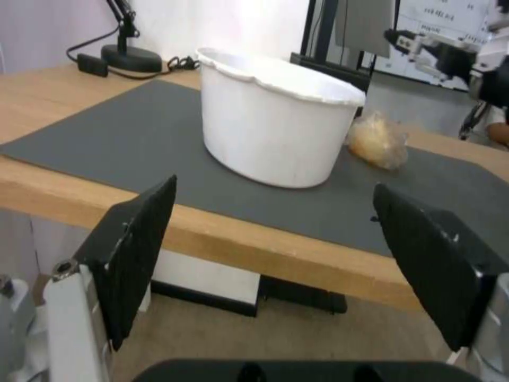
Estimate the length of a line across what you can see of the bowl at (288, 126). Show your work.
Actual size ≈ 18.3 cm
Edges: (201, 98), (342, 144)
Apparent size = sqrt((342 - 201)^2 + (144 - 98)^2) = 148 px
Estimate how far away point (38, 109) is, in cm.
34.9
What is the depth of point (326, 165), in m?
0.33
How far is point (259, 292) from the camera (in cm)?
118.5
